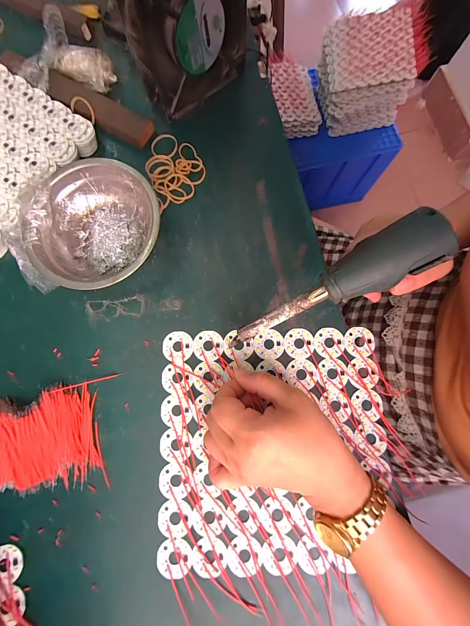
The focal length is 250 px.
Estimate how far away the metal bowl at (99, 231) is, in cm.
25.1
